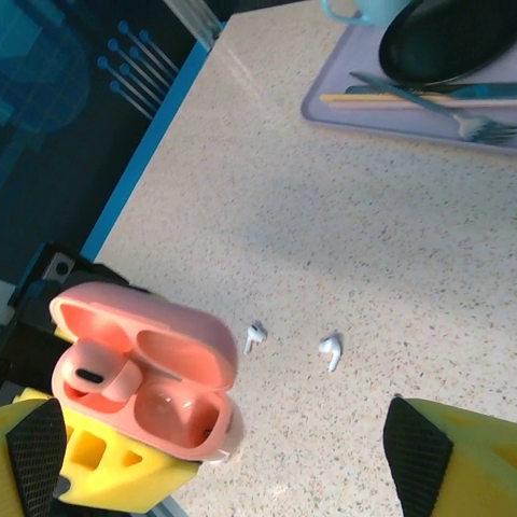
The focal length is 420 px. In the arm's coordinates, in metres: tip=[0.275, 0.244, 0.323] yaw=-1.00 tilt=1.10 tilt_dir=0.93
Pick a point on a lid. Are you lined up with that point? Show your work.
Lid: at (176, 339)
Going straight down, the gripper lands at: (465, 479)
Offset right in the picture ≈ -0.013 m
Offset up in the picture ≈ 0.022 m
Picture right, in the arm's axes = (cos(yaw), sin(yaw)) = (cos(-1.00), sin(-1.00)) = (0.540, -0.841)
Picture up, in the arm's axes = (-sin(yaw), cos(yaw)) = (0.841, 0.540)
Move = offset right × picture right + offset up × picture up = -0.013 × (0.540, -0.841) + 0.022 × (0.841, 0.540) = (0.011, 0.023) m
New position = tip + move = (0.275, 0.244) + (0.011, 0.023) = (0.286, 0.267) m
Length of the move = √(0.011² + 0.023²) = 0.025 m
Lined up (within 0.02 m)? 0.025 ≥ 0.02, so no
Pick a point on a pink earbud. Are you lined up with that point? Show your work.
Pink earbud: at (94, 368)
Going straight down, the gripper lands at: (465, 479)
Offset right in the picture ≈ -0.039 m
Offset up in the picture ≈ 0.017 m
Picture right, in the arm's axes = (cos(yaw), sin(yaw)) = (cos(-1.00), sin(-1.00)) = (0.540, -0.841)
Picture up, in the arm's axes = (-sin(yaw), cos(yaw)) = (0.841, 0.540)
Move = offset right × picture right + offset up × picture up = -0.039 × (0.540, -0.841) + 0.017 × (0.841, 0.540) = (-0.007, 0.042) m
New position = tip + move = (0.275, 0.244) + (-0.007, 0.042) = (0.268, 0.286) m
Length of the move = √((-0.007)² + 0.042²) = 0.043 m
Lined up (within 0.02 m)? 0.043 ≥ 0.02, so no
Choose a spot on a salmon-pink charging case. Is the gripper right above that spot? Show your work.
Salmon-pink charging case: at (149, 365)
Going straight down, the gripper lands at: (465, 479)
Offset right in the picture ≈ -0.030 m
Offset up in the picture ≈ 0.019 m
Picture right, in the arm's axes = (cos(yaw), sin(yaw)) = (cos(-1.00), sin(-1.00)) = (0.540, -0.841)
Picture up, in the arm's axes = (-sin(yaw), cos(yaw)) = (0.841, 0.540)
Move = offset right × picture right + offset up × picture up = -0.030 × (0.540, -0.841) + 0.019 × (0.841, 0.540) = (0.000, 0.035) m
New position = tip + move = (0.275, 0.244) + (0.000, 0.035) = (0.275, 0.279) m
Length of the move = √(0.000² + 0.035²) = 0.035 m
Lined up (within 0.02 m)? 0.035 ≥ 0.02, so no
